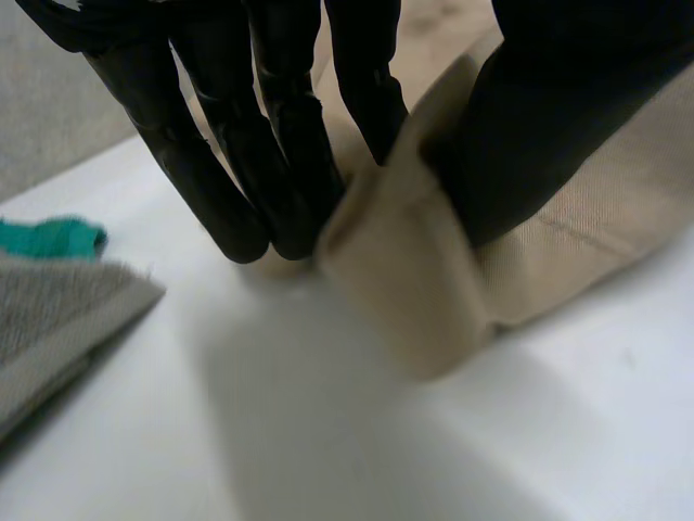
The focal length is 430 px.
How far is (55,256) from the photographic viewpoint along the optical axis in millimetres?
273

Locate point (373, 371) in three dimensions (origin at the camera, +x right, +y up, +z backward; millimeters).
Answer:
(9, -37, -146)

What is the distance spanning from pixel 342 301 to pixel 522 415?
0.262ft

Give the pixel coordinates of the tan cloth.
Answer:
(407,271)

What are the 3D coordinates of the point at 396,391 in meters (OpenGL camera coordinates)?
(0.016, -0.041, -0.139)

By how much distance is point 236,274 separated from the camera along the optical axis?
21.1cm

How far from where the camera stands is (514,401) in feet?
0.418

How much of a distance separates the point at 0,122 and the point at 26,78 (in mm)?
58

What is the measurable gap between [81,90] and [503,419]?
600 millimetres

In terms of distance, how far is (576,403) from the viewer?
12.3 centimetres

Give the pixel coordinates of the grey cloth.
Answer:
[54,326]

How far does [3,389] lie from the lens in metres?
0.151

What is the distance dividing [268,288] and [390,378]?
0.078 m

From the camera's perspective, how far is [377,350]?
0.153m

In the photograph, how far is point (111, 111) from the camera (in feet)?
1.781

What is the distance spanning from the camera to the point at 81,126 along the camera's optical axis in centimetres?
53.1
